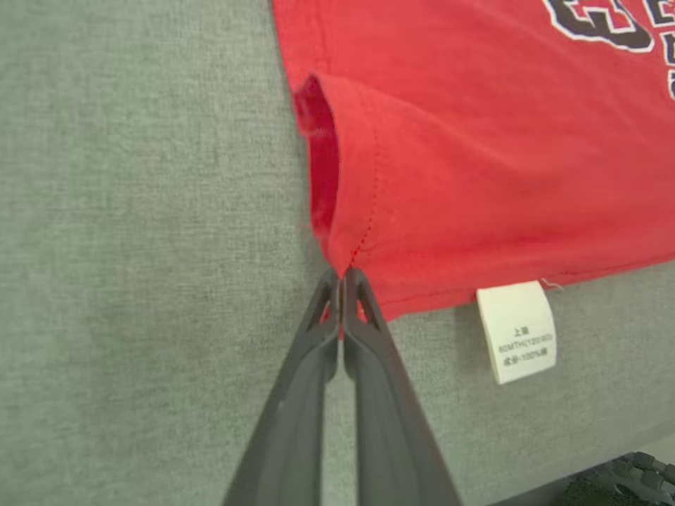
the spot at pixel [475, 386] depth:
12.6 centimetres.
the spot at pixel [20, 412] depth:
8.7 centimetres.
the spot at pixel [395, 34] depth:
13.5 centimetres.
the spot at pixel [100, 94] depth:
10.1 centimetres.
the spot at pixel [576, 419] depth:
14.1 centimetres.
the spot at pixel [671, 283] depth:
16.1 centimetres.
